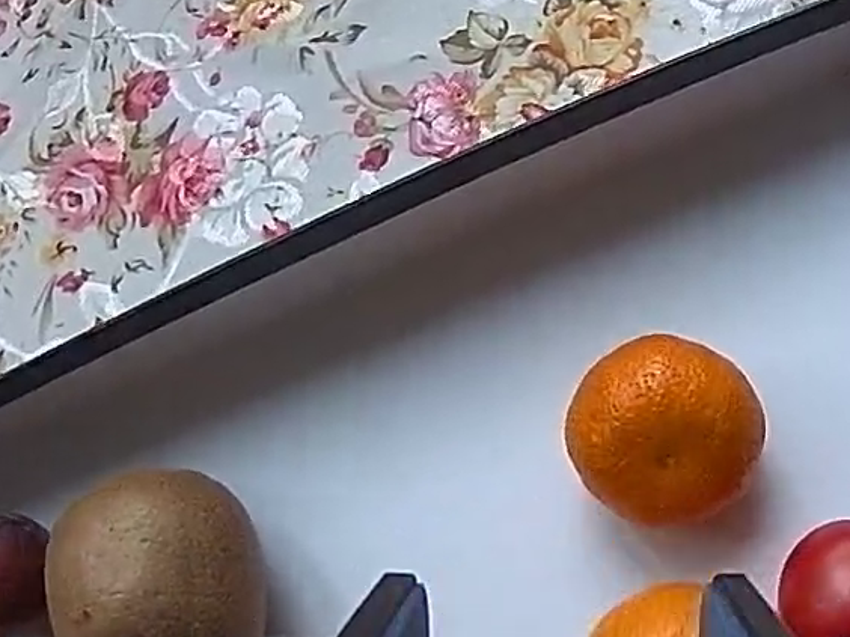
Prompt: In a pixel editor, which arrow, right or left, would you hold to drag a marker placed on the kiwi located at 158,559 over to the orange located at 660,422?
Options: left | right
Response: right

Prompt: If columns are counted from the image's right edge, is the kiwi's column number minus the orange located at 660,422's negative or positive?
Options: positive | negative
Response: positive

Prompt: Cutting away the image from the bottom up, is the kiwi gone before the orange located at 660,422?
Options: no | yes
Response: yes

Prompt: To reach the black-rimmed white box located at 794,199 from the image centre, should the gripper move towards or away from the image's right edge?
Options: towards | away from
Response: towards

